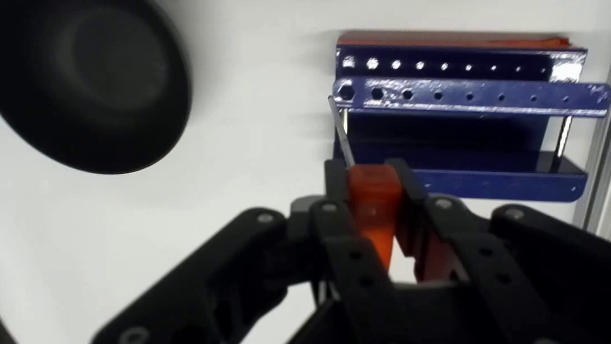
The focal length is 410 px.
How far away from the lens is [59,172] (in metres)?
0.417

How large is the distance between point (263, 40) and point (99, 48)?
0.467 feet

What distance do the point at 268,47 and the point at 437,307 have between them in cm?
28.7

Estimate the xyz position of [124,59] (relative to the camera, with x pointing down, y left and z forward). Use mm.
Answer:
(-96, 155, 355)

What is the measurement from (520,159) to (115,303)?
0.449 metres

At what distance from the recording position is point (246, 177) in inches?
15.12

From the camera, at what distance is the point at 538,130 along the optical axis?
33.1 centimetres

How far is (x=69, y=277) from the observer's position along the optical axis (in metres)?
0.472

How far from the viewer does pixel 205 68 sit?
0.353 meters

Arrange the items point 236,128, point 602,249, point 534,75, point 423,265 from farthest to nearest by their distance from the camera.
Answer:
point 236,128 > point 534,75 > point 423,265 > point 602,249

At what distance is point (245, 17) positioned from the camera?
332mm

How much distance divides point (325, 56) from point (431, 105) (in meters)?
0.096

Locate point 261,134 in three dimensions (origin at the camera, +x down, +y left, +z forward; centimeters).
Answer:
(-3.3, 3.9, 36.6)

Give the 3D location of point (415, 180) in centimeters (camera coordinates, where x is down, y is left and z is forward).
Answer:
(0.3, -4.1, 15.2)

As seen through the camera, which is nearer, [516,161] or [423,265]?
[423,265]

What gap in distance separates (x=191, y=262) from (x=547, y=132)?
334 millimetres

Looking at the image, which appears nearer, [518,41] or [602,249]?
[602,249]

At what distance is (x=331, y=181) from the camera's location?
0.148 m

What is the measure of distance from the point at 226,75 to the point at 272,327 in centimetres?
28.7

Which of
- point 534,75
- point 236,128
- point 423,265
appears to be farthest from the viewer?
point 236,128

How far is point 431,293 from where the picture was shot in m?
0.093

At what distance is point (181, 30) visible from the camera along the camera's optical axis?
0.345m

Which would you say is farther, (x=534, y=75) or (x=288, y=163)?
(x=288, y=163)
